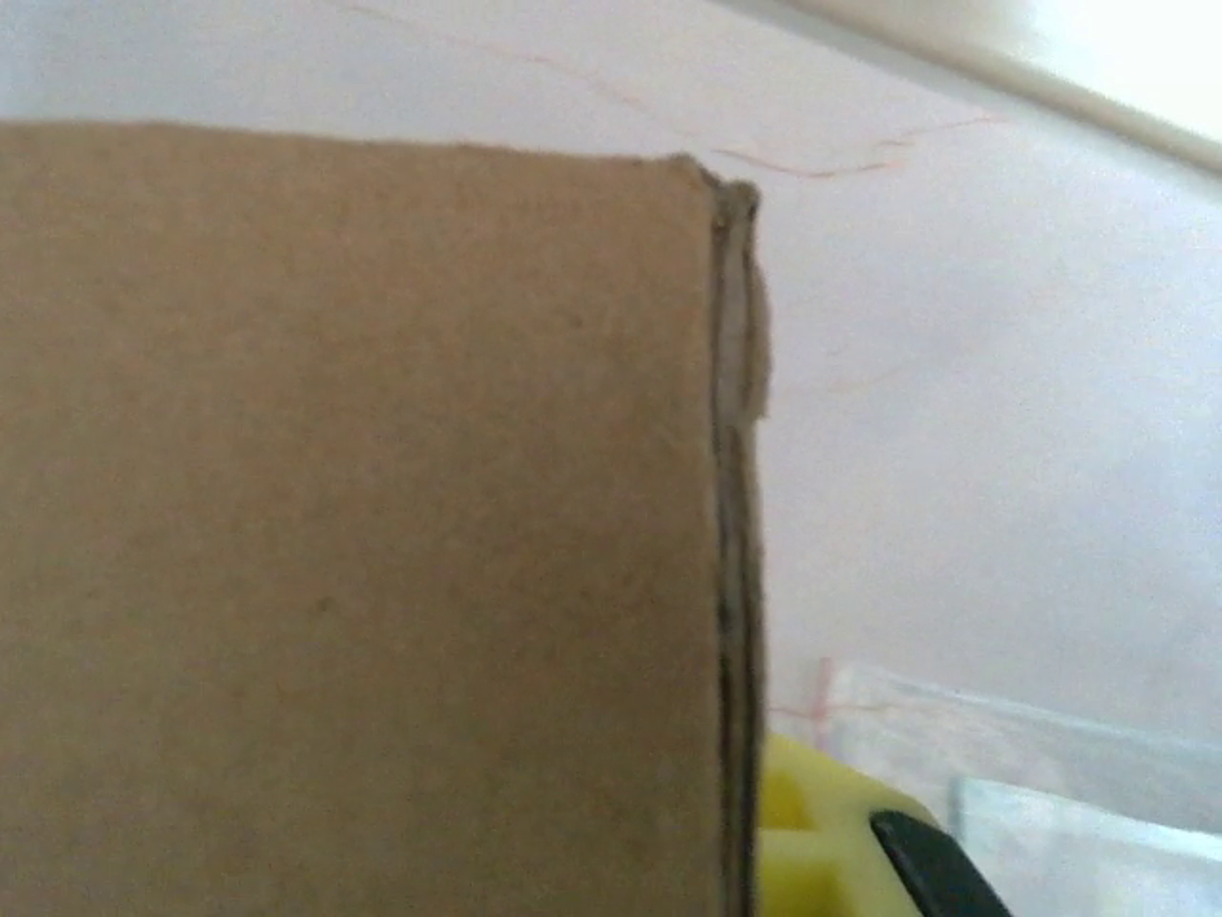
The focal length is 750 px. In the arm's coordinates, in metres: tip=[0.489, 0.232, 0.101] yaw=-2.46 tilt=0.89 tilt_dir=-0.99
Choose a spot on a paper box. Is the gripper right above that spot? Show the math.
Paper box: at (363, 533)
Going straight down, the gripper lands at: (567, 755)
Offset right in the image: about -0.024 m
Offset up in the image: about 0.010 m
Image right, in the arm's axes = (cos(yaw), sin(yaw)) = (cos(-2.46), sin(-2.46)) = (-0.777, -0.630)
Image up, in the arm's axes = (-sin(yaw), cos(yaw)) = (0.630, -0.777)
Move = offset right * image right + offset up * image up = -0.024 * (-0.777, -0.630) + 0.010 * (0.630, -0.777) = (0.025, 0.007) m
Goal = tip + move = (0.489, 0.232) + (0.025, 0.007) = (0.514, 0.239) m
Length of the move = sqrt(0.025^2 + 0.007^2) = 0.026 m
Lined up (within 0.02 m)? 0.026 >= 0.02, so no
